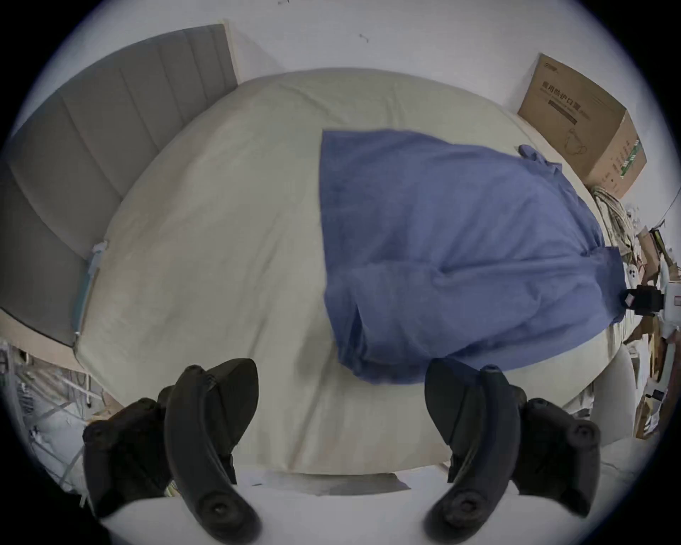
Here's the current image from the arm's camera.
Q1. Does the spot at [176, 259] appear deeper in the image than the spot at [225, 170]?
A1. nope

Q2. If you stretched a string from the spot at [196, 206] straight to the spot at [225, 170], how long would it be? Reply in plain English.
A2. That's roughly 6.8cm.

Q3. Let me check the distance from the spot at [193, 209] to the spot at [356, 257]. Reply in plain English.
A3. Just about 21.0cm.

